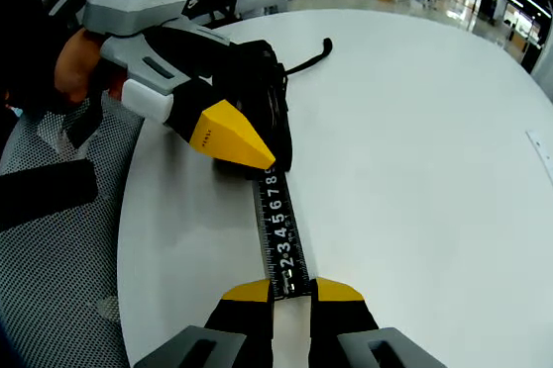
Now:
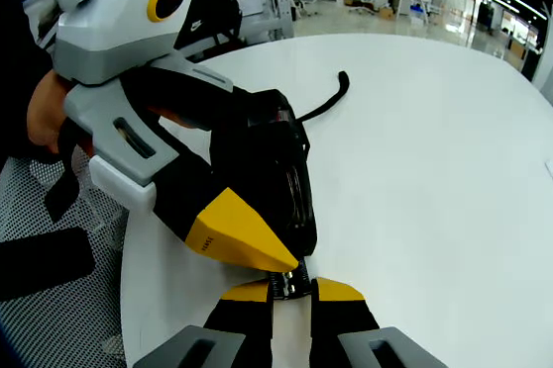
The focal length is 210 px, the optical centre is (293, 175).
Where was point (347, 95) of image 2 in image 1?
[330, 57]
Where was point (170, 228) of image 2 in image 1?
[176, 128]
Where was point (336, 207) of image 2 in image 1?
[313, 138]
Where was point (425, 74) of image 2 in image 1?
[407, 45]
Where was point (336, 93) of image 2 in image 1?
[319, 54]
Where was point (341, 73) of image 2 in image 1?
[326, 40]
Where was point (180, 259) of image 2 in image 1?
[177, 187]
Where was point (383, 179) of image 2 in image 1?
[356, 119]
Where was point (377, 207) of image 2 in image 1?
[349, 139]
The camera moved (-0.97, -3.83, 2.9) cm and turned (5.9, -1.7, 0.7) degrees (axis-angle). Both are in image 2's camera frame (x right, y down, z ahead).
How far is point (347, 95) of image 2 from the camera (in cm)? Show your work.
In image 1: (330, 57)
Lens distortion: too large to triangulate
Depth: about 24.2 cm
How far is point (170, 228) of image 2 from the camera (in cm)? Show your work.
In image 1: (176, 128)
Lens distortion: too large to triangulate
Depth: about 7.9 cm
